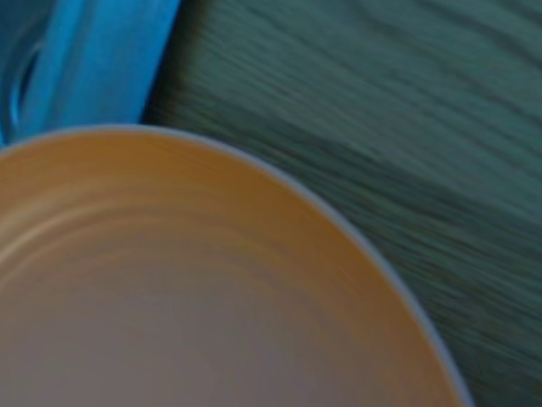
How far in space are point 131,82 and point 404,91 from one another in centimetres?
7.1

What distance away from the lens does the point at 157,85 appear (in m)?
0.209

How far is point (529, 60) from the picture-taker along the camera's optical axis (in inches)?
6.35

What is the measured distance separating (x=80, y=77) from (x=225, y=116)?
0.126 ft

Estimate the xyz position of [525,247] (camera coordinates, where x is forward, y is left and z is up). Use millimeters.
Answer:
(160, -57, -10)

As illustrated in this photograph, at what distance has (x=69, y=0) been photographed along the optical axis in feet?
0.646

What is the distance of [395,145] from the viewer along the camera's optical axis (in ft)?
0.575

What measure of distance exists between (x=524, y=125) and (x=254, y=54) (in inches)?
2.89

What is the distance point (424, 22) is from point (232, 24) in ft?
0.176

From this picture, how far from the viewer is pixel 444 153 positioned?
0.170 m

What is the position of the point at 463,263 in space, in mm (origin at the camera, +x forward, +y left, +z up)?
(166, -44, -14)

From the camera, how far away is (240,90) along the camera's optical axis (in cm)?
19.7

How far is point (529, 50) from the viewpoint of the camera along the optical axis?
0.530 ft

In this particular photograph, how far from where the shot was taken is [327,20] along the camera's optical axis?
0.185m

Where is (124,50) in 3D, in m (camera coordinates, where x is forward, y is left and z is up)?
(0.192, 0.038, 0.040)

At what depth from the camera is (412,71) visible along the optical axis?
17.4 cm
